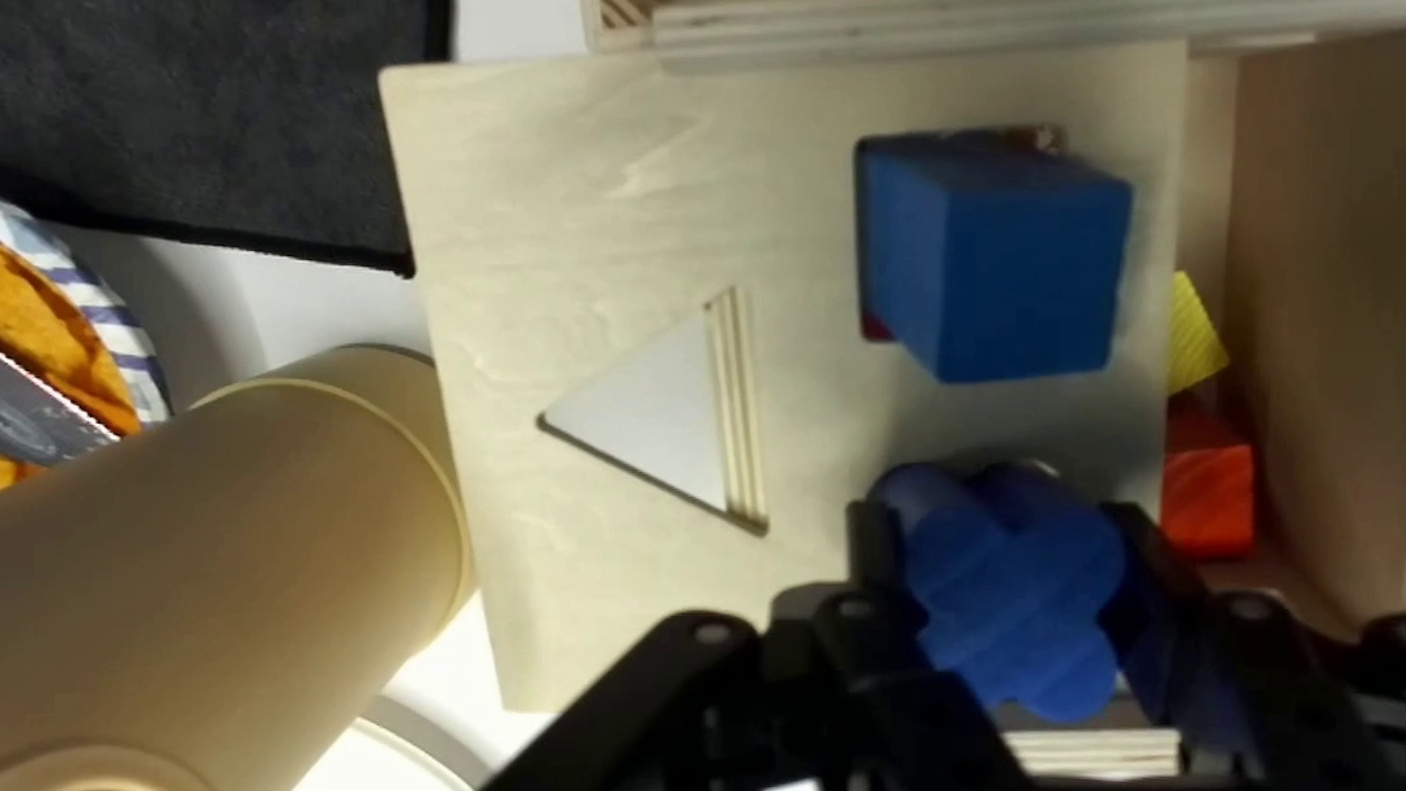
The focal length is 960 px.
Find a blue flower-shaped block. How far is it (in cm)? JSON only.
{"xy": [1017, 583], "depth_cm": 14.2}
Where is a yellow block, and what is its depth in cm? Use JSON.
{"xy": [1193, 335], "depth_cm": 25.0}
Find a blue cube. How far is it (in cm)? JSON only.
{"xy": [1017, 258], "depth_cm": 12.5}
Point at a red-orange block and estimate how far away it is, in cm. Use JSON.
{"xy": [1205, 497], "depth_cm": 23.6}
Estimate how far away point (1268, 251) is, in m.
0.247
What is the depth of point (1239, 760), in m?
0.098
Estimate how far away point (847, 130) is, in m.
0.149
